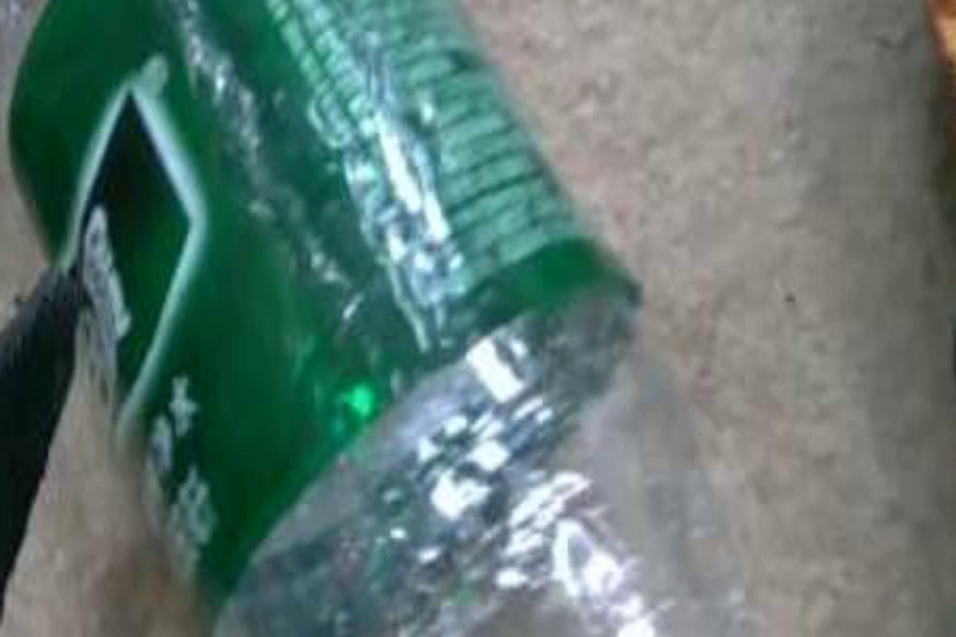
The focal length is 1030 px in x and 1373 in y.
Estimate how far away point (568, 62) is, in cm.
19.7
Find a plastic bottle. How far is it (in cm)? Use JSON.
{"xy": [395, 408], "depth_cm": 11.2}
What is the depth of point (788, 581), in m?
0.17
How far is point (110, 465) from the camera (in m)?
0.17
